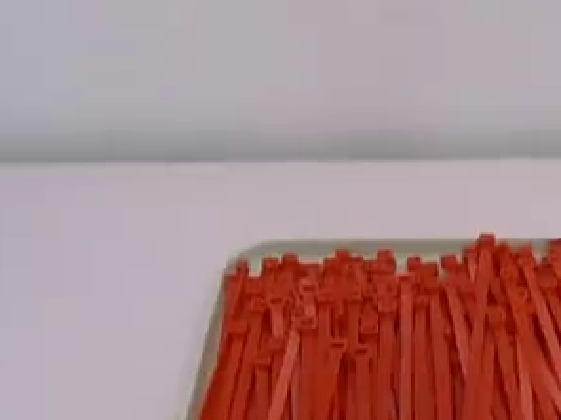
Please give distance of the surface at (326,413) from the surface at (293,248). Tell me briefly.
Close to 0.145 m.
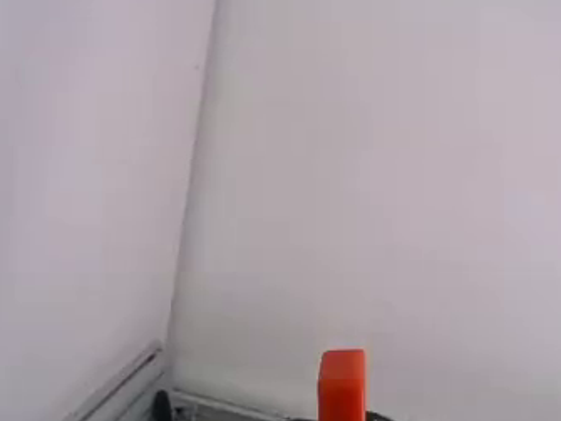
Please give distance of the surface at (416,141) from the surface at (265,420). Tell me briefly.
Close to 0.482 m.
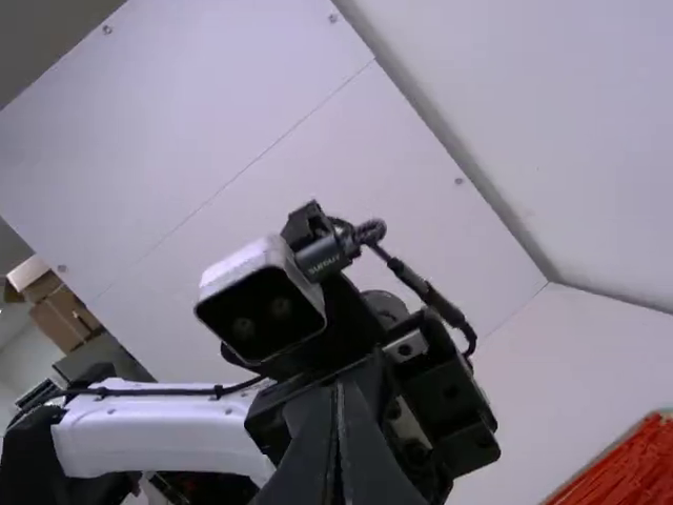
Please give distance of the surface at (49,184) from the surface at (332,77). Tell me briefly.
Close to 0.597 m.
